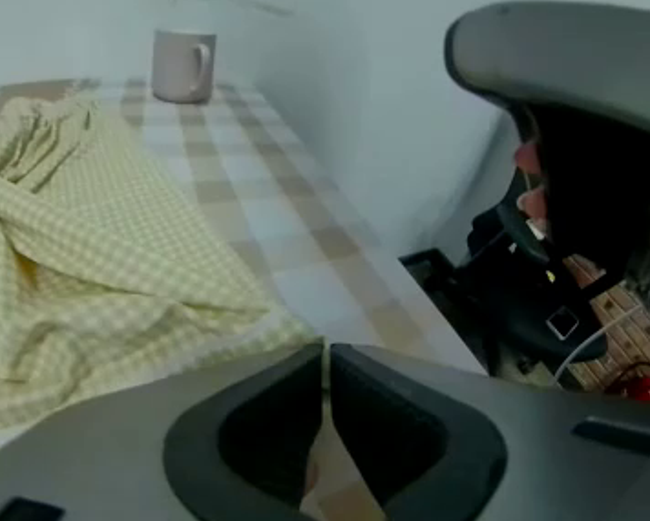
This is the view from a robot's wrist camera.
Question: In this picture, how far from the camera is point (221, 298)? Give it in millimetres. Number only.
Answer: 144

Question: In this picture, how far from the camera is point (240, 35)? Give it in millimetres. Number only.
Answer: 352

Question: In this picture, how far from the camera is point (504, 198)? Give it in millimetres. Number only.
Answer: 848

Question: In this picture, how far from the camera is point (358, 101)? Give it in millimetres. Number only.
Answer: 555

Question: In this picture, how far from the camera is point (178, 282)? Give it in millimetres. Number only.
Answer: 134

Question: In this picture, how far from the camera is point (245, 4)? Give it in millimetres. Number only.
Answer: 315

